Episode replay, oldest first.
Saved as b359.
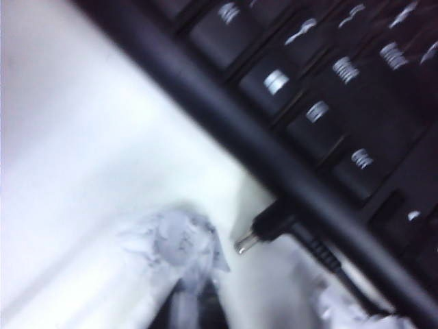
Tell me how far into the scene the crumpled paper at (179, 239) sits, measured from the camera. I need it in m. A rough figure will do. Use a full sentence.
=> The image puts the crumpled paper at (179, 239) at a depth of 0.12 m.
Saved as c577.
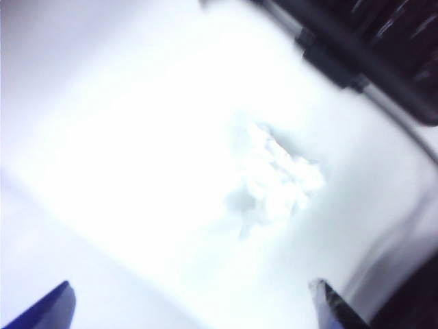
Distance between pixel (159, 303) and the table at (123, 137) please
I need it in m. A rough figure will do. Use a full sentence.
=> The segment joining pixel (159, 303) and the table at (123, 137) has a length of 0.11 m.
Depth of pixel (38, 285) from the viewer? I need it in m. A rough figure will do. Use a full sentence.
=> Pixel (38, 285) appears at a camera distance of 0.20 m.
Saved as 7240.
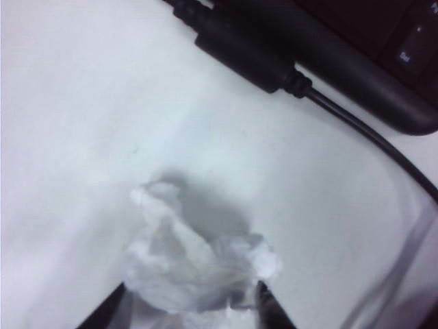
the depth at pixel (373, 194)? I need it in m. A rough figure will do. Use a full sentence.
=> From the lens, pixel (373, 194) is about 0.14 m away.
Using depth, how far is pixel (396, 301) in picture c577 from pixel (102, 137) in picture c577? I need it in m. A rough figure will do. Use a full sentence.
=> Measured in 3D, the distance from pixel (396, 301) in picture c577 to pixel (102, 137) in picture c577 is 0.22 m.
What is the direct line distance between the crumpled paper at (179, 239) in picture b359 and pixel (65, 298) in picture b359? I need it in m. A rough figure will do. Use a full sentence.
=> Measured in 3D, the distance from the crumpled paper at (179, 239) in picture b359 to pixel (65, 298) in picture b359 is 0.04 m.
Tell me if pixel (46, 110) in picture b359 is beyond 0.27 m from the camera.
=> no
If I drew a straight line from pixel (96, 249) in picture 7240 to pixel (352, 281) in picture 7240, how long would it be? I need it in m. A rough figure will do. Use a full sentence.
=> Measured in 3D, the distance from pixel (96, 249) in picture 7240 to pixel (352, 281) in picture 7240 is 0.11 m.
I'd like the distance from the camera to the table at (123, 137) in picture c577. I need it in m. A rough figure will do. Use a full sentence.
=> In camera coordinates, the table at (123, 137) in picture c577 has a depth of 0.20 m.
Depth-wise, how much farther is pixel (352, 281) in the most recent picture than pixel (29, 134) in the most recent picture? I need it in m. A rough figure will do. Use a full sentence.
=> The difference in camera distance, pixel (352, 281) in the most recent picture minus pixel (29, 134) in the most recent picture, is 0.03 m.
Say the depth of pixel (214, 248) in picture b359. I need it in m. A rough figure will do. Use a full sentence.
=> From where the picture was taken, pixel (214, 248) in picture b359 is about 0.12 m away.
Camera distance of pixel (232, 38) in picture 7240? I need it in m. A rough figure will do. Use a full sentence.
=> The depth of pixel (232, 38) in picture 7240 is 0.11 m.
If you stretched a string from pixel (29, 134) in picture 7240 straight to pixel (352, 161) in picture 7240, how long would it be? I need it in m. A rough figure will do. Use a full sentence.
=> The actual distance between pixel (29, 134) in picture 7240 and pixel (352, 161) in picture 7240 is close to 0.13 m.
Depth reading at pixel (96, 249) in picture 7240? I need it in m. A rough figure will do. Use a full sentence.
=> Measured from the camera, pixel (96, 249) in picture 7240 is 0.12 m away.
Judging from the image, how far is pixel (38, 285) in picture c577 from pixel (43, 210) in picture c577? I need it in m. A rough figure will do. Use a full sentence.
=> Pixel (38, 285) in picture c577 and pixel (43, 210) in picture c577 are 0.05 m apart.
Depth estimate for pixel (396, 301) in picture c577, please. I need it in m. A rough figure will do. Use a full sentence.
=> The scene depth at pixel (396, 301) in picture c577 is 0.21 m.
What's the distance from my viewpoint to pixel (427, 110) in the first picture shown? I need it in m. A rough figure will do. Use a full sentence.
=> Relative to the camera, pixel (427, 110) in the first picture shown sits at a depth of 0.12 m.
